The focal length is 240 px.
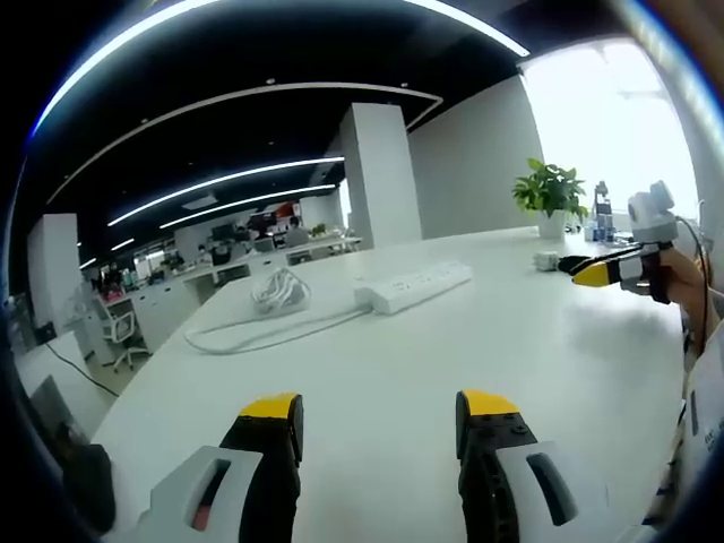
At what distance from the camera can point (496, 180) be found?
268.2cm

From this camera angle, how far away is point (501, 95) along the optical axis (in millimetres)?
2089

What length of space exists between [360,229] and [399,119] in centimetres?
191.2

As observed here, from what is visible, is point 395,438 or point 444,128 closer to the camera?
point 395,438

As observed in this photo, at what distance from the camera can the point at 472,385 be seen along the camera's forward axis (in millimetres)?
160

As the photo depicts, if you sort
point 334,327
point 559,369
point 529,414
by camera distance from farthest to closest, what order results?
point 334,327
point 559,369
point 529,414

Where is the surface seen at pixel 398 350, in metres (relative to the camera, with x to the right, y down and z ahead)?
(0.025, 0.066, 0.218)

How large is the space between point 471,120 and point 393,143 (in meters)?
1.262

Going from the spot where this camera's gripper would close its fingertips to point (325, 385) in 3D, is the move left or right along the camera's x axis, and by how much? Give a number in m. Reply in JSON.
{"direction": "left", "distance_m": 0.036}

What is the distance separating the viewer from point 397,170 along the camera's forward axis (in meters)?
3.170

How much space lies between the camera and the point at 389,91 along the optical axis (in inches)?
106.26

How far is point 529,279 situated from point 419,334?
248 millimetres

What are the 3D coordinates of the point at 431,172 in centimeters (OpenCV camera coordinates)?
(104.9, -190.5, 382.4)

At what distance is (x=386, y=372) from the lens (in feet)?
0.620

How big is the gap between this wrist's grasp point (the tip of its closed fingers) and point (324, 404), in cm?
6.5

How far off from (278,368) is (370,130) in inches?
138.10

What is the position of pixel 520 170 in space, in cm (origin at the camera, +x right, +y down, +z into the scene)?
(183.2, -135.5, 228.7)

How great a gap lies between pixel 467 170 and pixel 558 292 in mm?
3459

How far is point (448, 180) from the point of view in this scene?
3.505 metres

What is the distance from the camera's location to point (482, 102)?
2.408m

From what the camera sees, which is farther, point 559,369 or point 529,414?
point 559,369

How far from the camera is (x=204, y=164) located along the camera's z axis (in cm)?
343.1

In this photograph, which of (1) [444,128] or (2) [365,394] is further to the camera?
(1) [444,128]

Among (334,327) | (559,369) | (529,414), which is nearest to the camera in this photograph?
(529,414)

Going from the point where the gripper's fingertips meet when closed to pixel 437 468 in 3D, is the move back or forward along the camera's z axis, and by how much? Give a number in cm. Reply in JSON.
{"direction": "back", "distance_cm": 2.5}

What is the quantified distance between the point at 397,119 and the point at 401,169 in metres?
0.903

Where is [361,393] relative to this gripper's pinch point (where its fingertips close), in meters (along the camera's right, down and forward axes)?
(-0.006, 0.036, 0.045)
